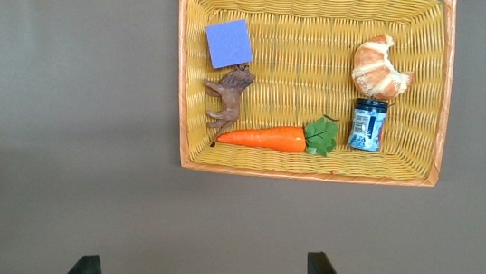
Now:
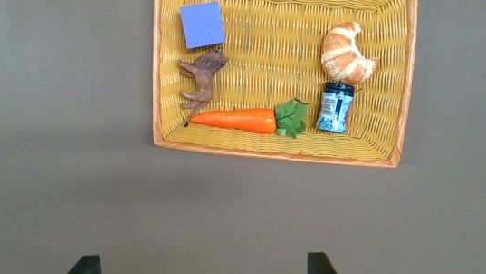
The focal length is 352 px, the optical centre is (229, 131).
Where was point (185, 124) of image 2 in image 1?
[212, 144]
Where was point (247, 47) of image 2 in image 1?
[274, 63]
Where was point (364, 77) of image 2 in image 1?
[398, 92]
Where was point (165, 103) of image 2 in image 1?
[191, 124]
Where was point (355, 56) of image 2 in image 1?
[388, 71]
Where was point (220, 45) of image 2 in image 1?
[246, 64]
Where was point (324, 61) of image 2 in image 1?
[355, 76]
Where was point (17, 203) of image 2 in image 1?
[45, 224]
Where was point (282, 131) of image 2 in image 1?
[312, 149]
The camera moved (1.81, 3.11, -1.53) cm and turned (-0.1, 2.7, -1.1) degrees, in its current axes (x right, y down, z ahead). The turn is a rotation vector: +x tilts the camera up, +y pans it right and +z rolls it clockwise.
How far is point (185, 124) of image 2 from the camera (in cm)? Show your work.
Match in image 1: (212, 144)
Lens distortion: small
Corrected for the turn = (212, 144) rotated by (0.1, -2.7, 1.1) degrees = (195, 143)
Parallax in y = 143 - 124 = 19 px
Pixels from centre = 143 - 131 = 12 px
Depth = (focal length * move down - pixels from centre * move ahead) / parallax = (352 * 3.11 - 12 * (-1.53)) / 19 = (1094.72 - (-18.36)) / 19 = 1113.08 / 19 = 58.6 cm
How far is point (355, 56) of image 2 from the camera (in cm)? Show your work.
Match in image 1: (388, 71)
Lens distortion: small
Corrected for the turn = (388, 71) rotated by (0.1, -2.7, 1.1) degrees = (370, 74)
Parallax in y = 74 - 56 = 18 px
Pixels from centre = 74 - 131 = -57 px
Depth = (focal length * move down - pixels from centre * move ahead) / parallax = (352 * 3.11 - (-57) * (-1.53)) / 18 = (1094.72 - 87.21) / 18 = 1007.51 / 18 = 56.0 cm
